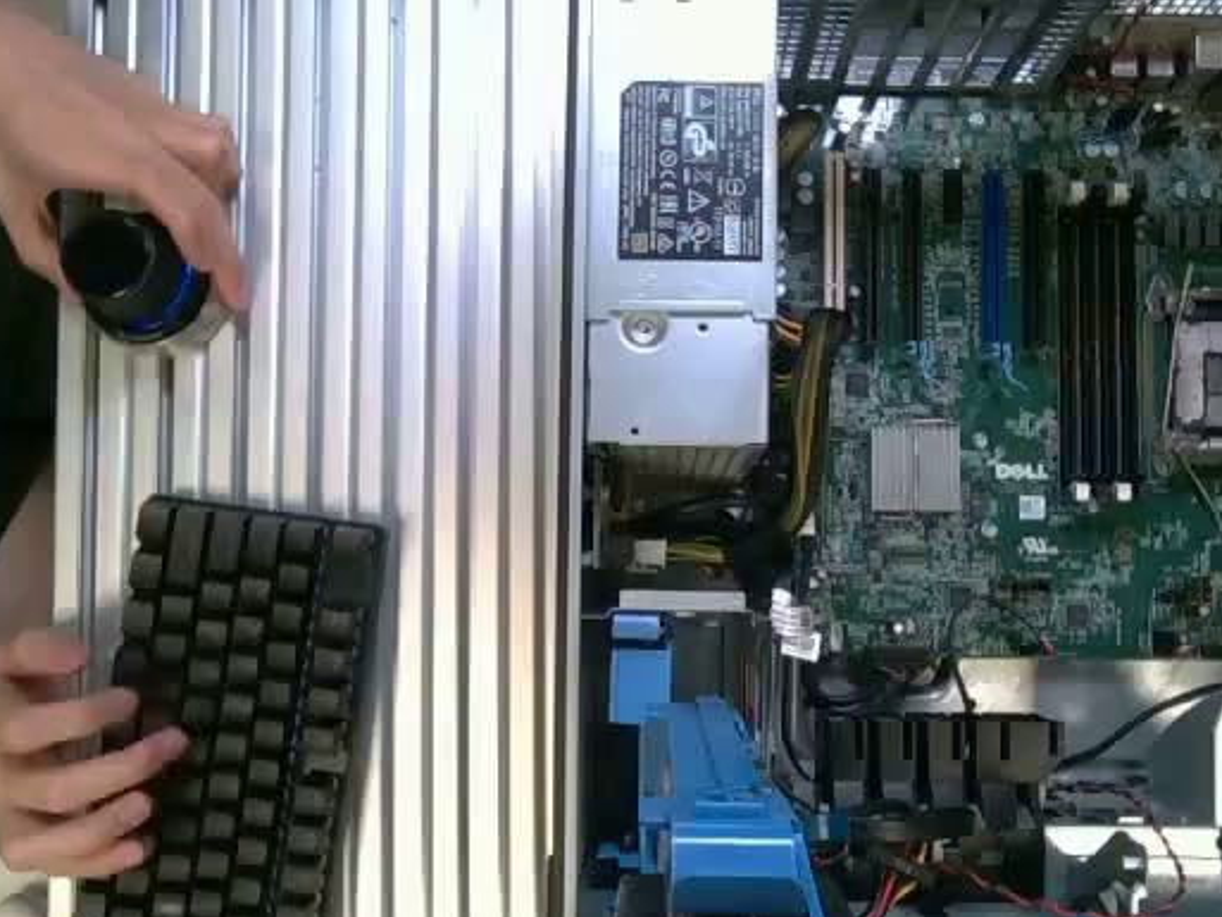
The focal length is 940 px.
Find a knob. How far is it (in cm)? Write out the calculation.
Position in the image: (136, 272)
Edges: (57, 194), (192, 344)
Size in the image = sqrt((192 - 57)^2 + (344 - 194)^2) = 202 px
Physical size ≈ 9.5 cm
Distance from the camera = focal length * physical size / size in the image = 940 * 9.5 / 202 = 44.2 cm
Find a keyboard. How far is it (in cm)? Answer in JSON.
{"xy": [208, 772], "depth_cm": 45.2}
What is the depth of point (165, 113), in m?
0.458
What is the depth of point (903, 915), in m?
0.372
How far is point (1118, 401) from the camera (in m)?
0.460
